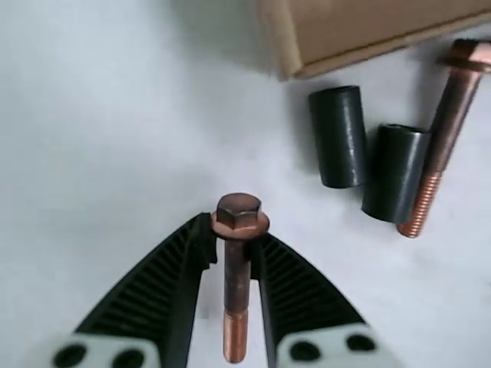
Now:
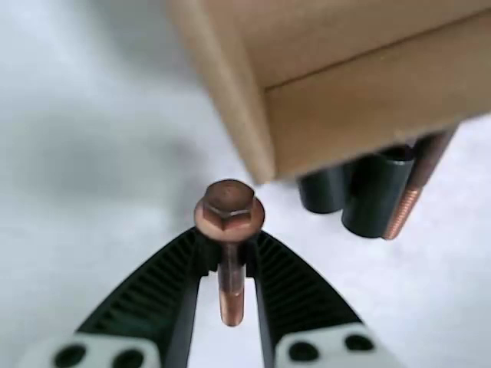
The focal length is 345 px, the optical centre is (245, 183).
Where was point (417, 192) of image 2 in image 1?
[437, 178]
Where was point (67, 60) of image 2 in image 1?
[125, 31]
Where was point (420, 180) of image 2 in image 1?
[439, 163]
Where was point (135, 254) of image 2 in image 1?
[150, 238]
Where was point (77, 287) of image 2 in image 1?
[86, 273]
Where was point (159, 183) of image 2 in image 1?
[185, 158]
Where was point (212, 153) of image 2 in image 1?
[237, 130]
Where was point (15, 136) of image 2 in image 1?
[65, 99]
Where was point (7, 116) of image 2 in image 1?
[63, 79]
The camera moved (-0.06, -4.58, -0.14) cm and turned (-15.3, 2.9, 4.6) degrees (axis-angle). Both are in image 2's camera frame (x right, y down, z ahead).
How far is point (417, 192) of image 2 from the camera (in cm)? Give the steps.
Match in image 1: (437, 178)
Lens distortion: small
Without the rotation = (437, 178) rotated by (15.3, -2.9, -4.6) degrees = (418, 69)
Disparity in y = 69 − 192 = -123 px
Pixels from centre = 69 − 183 = -114 px
Depth = (focal length × move down − pixels from centre × move ahead) / disparity = (345 × (-4.58) − (-114) × (-0.14)) / (-123) = (-1580.1 − 15.96) / (-123) = -1596.06 / (-123) = 13.0 cm
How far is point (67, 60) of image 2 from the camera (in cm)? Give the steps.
Match in image 1: (125, 31)
Lens distortion: small
Without the rotation = (125, 31) rotated by (15.3, -2.9, -4.6) degrees = (63, -88)
Disparity in y = -88 − 60 = -148 px
Pixels from centre = -88 − 183 = -271 px
Depth = (focal length × move down − pixels from centre × move ahead) / disparity = (345 × (-4.58) − (-271) × (-0.14)) / (-148) = (-1580.1 − 37.94) / (-148) = -1618.04 / (-148) = 10.9 cm
